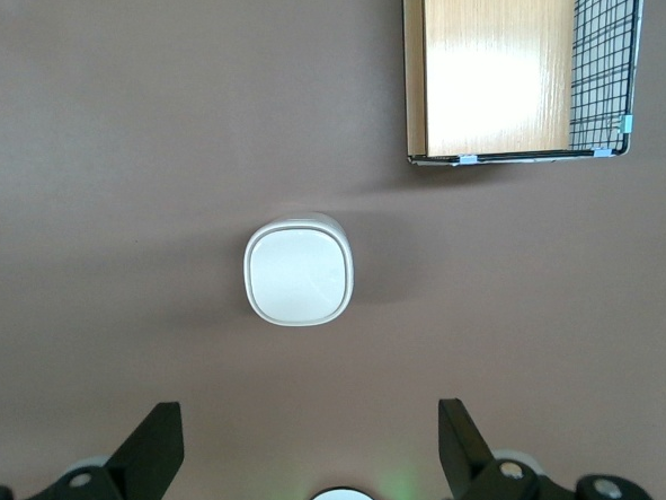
Prompt: The surface at (642, 155) and the surface at (317, 263): which of them is farther from the lens?
Response: surface at (642, 155)

Prompt: Looking at this photo, would you say the surface at (88, 117) is nearer to the camera than the surface at (197, 485)? Return a boolean.
Response: true

Prompt: distance from camera to the surface at (284, 481) (millimeters)? No need to be exact.
Response: 749

Prompt: Guess how far the surface at (344, 78) is from the lens. (in millimeters) No need to be exact.
Response: 621

Prompt: Give the depth of the surface at (123, 76) relative to the camera. (in millimeters) No need to be exact.
Response: 630

